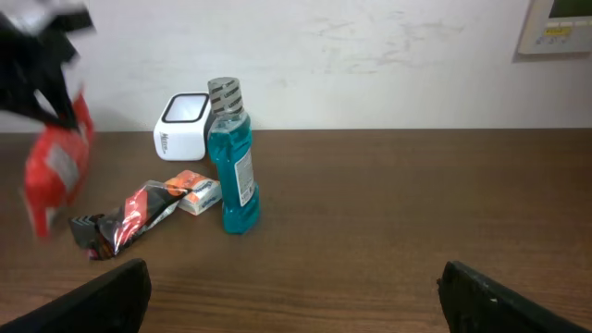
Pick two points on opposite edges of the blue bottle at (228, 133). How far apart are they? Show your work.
True span ~ 17.7 cm
Edges: (222, 77), (241, 233)
Span in pixels = sqrt((241 - 222)**2 + (233 - 77)**2) = 157 px
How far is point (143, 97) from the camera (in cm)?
63.6
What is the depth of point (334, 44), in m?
0.55
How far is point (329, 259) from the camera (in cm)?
31.9
